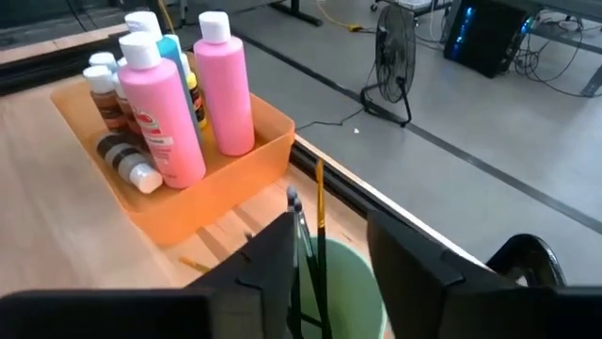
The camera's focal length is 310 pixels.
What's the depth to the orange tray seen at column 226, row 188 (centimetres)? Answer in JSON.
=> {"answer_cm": 30.1}
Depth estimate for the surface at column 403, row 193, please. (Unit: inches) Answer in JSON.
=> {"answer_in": 57.3}
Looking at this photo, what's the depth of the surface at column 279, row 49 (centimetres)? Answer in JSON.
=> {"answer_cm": 249.1}
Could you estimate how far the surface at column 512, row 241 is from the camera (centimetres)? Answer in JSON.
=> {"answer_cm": 29.7}
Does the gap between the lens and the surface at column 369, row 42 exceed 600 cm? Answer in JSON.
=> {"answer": false}
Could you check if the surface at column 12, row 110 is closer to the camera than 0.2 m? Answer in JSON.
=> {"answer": false}
